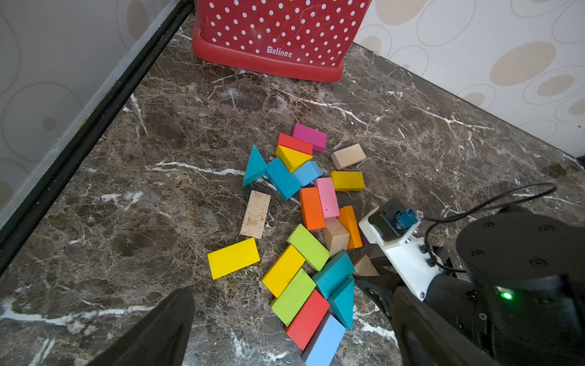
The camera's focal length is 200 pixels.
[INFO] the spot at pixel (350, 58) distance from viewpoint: 47.2 centimetres
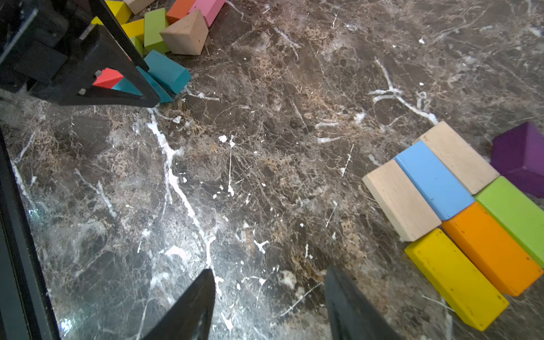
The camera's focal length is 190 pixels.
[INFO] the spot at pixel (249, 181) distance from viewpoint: 19.4 centimetres
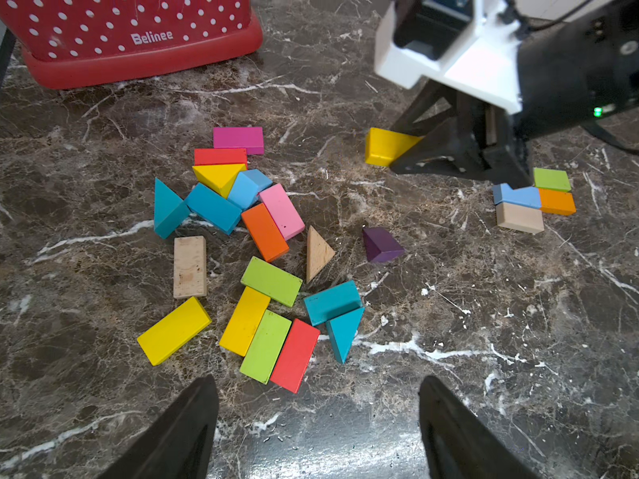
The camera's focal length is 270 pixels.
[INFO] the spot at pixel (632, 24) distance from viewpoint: 13.7 centimetres
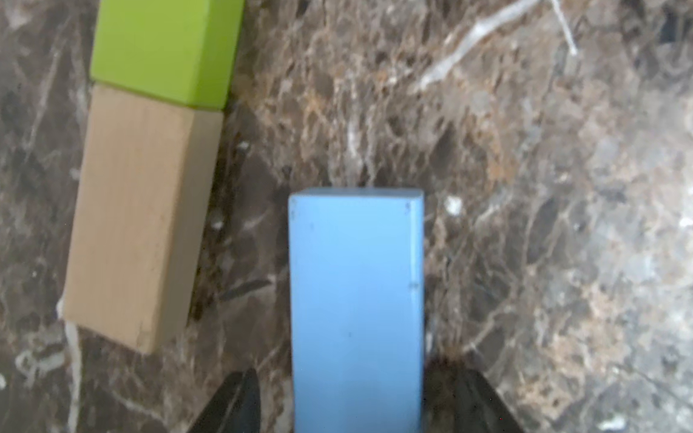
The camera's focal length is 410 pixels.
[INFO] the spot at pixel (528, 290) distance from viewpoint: 9.5 centimetres
